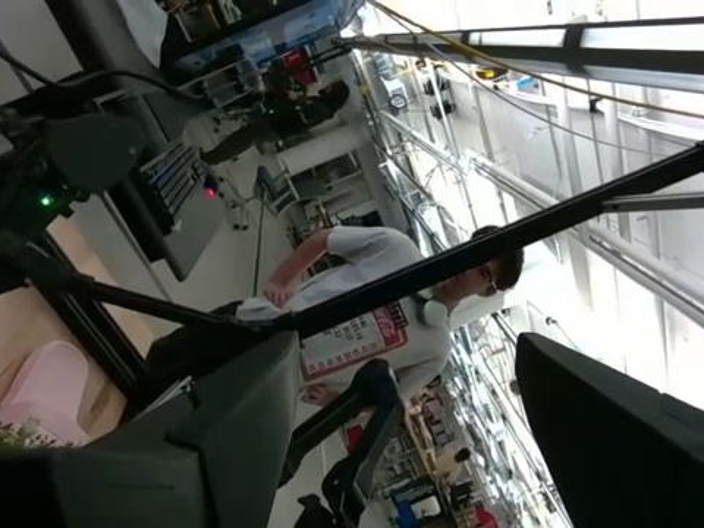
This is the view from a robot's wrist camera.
the point at 448,140 camera depth (m) ... 5.27
true distance the point at 497,379 to the point at 577,393 (m) ... 5.25
measured depth of the point at 672,324 (m) ... 3.11
distance camera to the point at 577,393 (m) ... 0.08
greater camera distance (the point at 497,379, the point at 624,137) ... point at 497,379
the point at 550,47 depth (m) ... 1.96
3D dist the point at 672,324 to the point at 448,140 (m) ... 3.01
